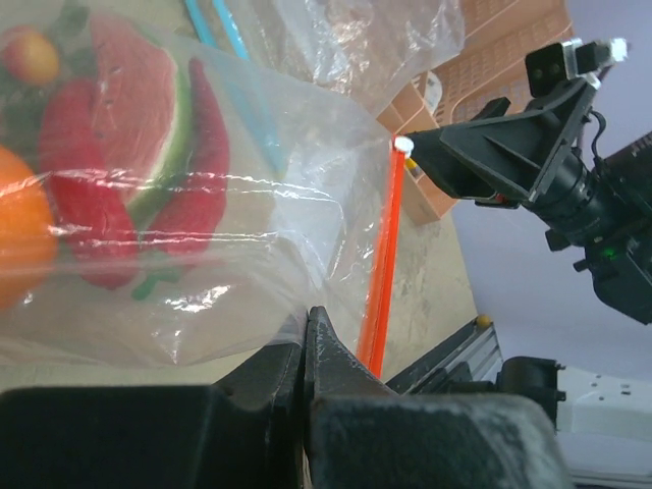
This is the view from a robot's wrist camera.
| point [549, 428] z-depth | 32mm |
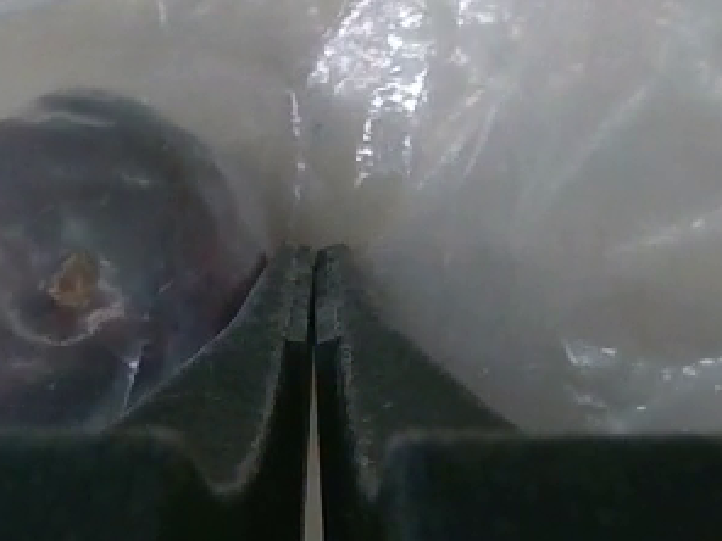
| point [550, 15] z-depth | 131mm |
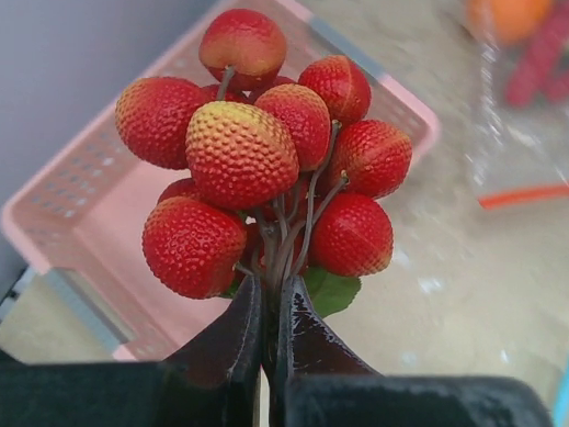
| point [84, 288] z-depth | 336mm |
